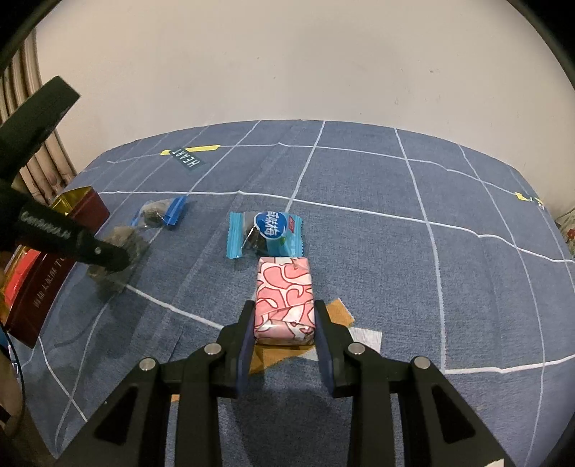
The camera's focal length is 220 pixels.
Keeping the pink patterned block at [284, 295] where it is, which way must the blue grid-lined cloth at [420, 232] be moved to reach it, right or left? left
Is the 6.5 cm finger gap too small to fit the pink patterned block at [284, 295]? Nope
